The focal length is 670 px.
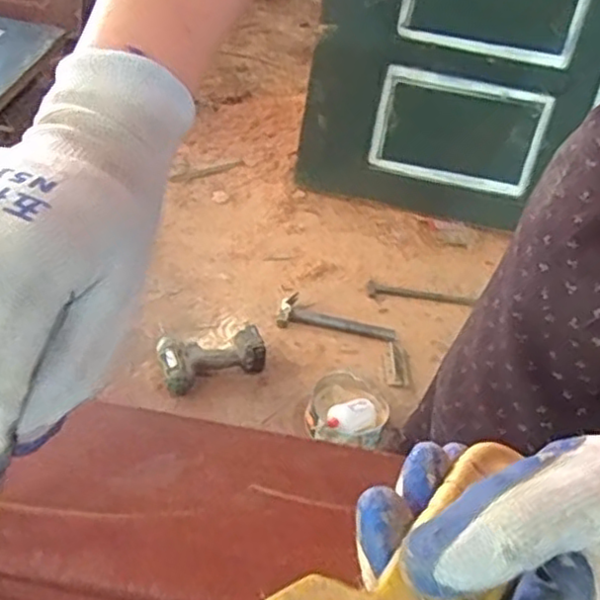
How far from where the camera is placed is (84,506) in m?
0.267

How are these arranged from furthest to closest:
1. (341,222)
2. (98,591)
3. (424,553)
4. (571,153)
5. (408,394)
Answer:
(341,222) > (408,394) > (571,153) > (98,591) > (424,553)

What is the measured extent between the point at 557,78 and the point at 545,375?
1286 mm

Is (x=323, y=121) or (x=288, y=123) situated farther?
(x=288, y=123)

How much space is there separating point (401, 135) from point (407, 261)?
334 millimetres

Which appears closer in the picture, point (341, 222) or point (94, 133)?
point (94, 133)

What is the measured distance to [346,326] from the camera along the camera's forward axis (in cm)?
150.0

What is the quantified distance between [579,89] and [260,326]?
3.157 feet

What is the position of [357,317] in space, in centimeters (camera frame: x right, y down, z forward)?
(13.1, 4.0, 153.4)

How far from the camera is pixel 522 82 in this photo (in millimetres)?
1627

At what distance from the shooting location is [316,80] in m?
1.687

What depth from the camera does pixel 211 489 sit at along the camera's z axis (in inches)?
10.97

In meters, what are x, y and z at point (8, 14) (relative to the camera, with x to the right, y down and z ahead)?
(-1.028, -1.007, 2.296)

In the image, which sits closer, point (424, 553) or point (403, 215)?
point (424, 553)

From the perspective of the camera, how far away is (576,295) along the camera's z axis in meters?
0.504

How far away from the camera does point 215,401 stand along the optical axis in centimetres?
130.8

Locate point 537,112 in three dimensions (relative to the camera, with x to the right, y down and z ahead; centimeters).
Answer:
(58.9, -46.7, 165.9)

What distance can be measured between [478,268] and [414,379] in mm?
488

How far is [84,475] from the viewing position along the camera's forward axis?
0.278 meters

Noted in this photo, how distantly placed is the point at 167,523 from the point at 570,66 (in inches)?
64.41

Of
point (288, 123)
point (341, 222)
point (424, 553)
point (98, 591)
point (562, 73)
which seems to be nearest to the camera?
point (424, 553)

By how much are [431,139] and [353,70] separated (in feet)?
0.890

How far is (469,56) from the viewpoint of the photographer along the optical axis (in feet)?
5.309
